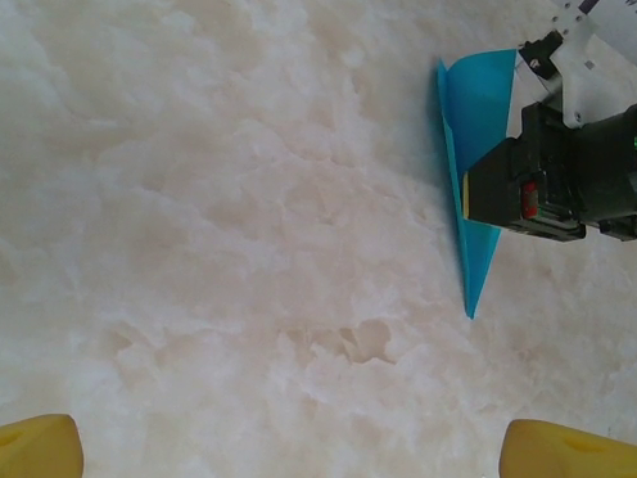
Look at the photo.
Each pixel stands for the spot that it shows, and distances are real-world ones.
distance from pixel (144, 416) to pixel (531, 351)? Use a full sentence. The actual distance between pixel (144, 416) and pixel (531, 351) is close to 30.5 centimeters.
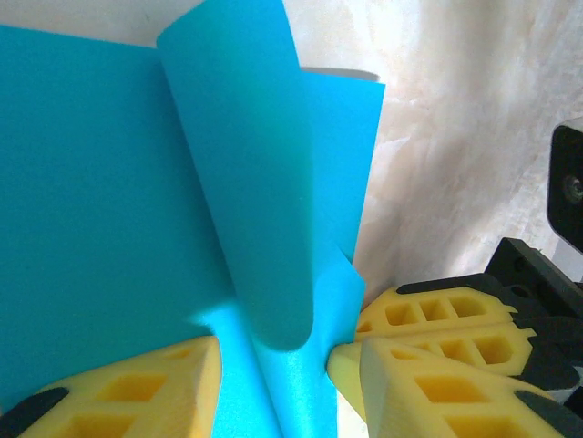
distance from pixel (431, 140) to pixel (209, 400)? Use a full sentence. The actual distance between pixel (431, 140) and pixel (209, 400) is close to 11.9 centimeters.
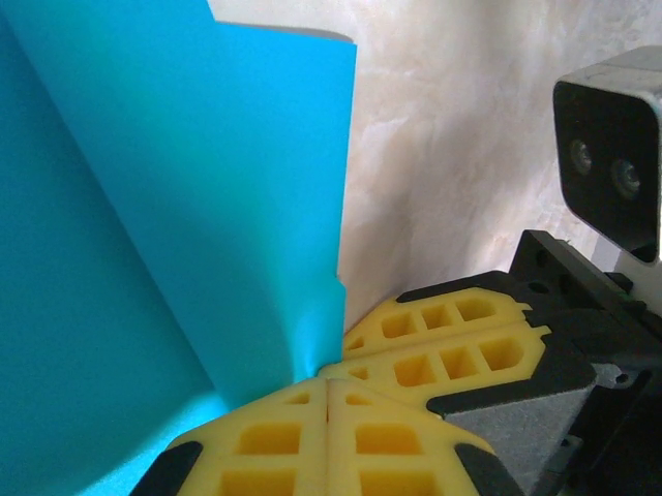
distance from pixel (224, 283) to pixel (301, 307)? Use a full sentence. The actual distance between pixel (224, 283) and pixel (301, 307) is close to 2.6 centimeters.
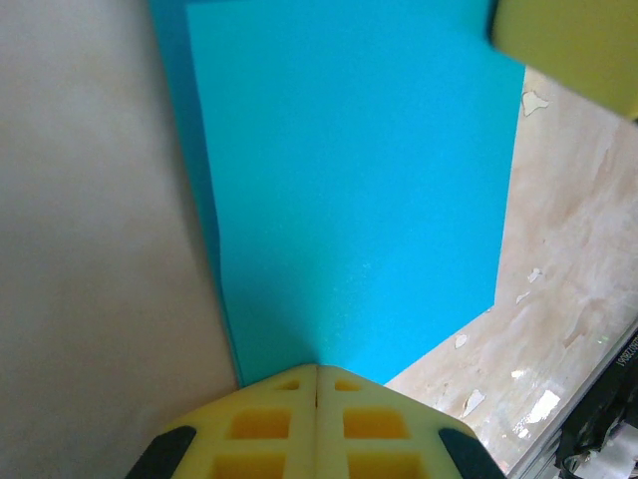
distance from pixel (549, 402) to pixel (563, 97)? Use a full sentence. The actual distance between pixel (549, 402) and pixel (563, 97) is close to 19.1 centimeters.
